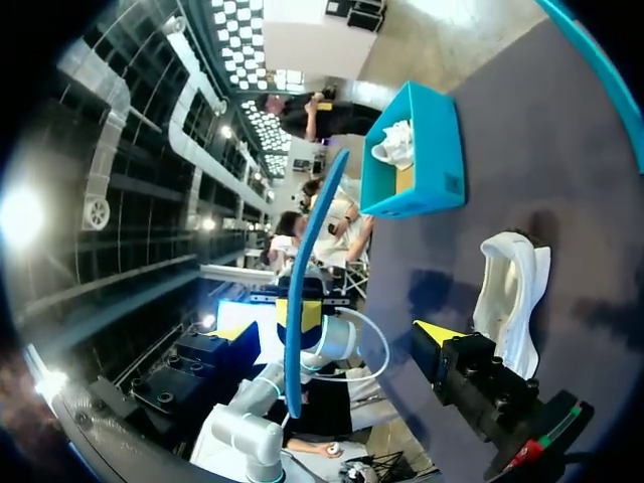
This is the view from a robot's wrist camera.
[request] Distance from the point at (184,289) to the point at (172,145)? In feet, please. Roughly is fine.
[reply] ~14ft
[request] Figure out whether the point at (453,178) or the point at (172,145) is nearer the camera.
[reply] the point at (453,178)
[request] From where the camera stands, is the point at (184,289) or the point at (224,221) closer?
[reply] the point at (184,289)
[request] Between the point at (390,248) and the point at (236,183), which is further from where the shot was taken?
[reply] the point at (236,183)
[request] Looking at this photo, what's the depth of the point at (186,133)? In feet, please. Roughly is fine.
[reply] ~13ft
